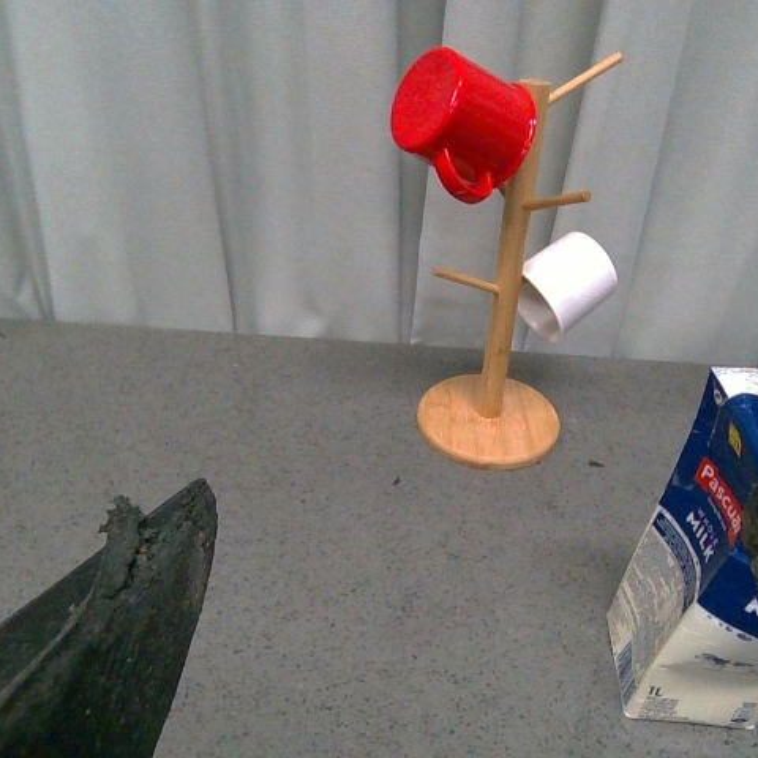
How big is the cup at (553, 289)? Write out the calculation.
Real span: about 8.6 cm
Opposite edges: (523, 316), (602, 248)
Apparent span = sqrt((602 - 523)^2 + (316 - 248)^2) = 104 px
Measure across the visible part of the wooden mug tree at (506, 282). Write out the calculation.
Real span: about 29.6 cm
Opposite edges: (476, 466), (541, 80)
Apparent span = sqrt((541 - 476)^2 + (466 - 80)^2) = 391 px
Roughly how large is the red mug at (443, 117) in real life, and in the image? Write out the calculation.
Real span: about 9.1 cm
Opposite edges: (397, 93), (521, 158)
Apparent span = sqrt((521 - 397)^2 + (158 - 93)^2) = 140 px
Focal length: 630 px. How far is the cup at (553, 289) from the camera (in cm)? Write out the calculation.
Distance = focal length * real span / apparent span = 630 * 8.6 / 104 = 52.1 cm
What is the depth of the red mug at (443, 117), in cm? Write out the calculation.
Distance = focal length * real span / apparent span = 630 * 9.1 / 140 = 41.0 cm
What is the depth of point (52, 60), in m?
0.561
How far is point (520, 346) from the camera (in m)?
0.705
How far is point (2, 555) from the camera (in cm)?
43.4
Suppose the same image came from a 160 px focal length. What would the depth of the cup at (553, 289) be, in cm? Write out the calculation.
Distance = focal length * real span / apparent span = 160 * 8.6 / 104 = 13.2 cm
